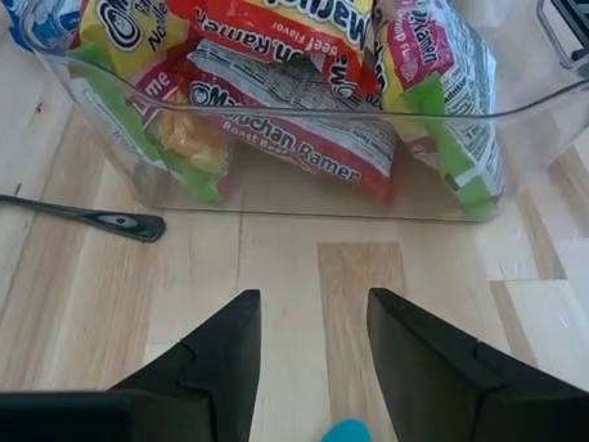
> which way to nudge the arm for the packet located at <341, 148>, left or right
Right
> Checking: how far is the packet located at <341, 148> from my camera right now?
221 mm
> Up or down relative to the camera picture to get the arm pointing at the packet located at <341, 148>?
Up
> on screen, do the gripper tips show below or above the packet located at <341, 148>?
Below
